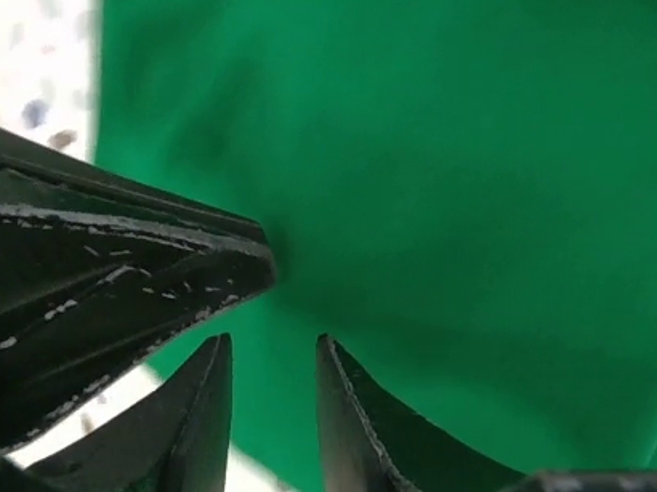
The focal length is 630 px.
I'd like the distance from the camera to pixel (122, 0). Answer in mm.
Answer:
198mm
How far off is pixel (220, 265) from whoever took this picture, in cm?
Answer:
14.4cm
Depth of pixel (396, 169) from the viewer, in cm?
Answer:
16.4cm
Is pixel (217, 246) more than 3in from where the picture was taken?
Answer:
yes
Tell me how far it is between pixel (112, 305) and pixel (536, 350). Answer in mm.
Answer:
107mm
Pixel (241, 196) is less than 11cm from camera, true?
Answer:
no
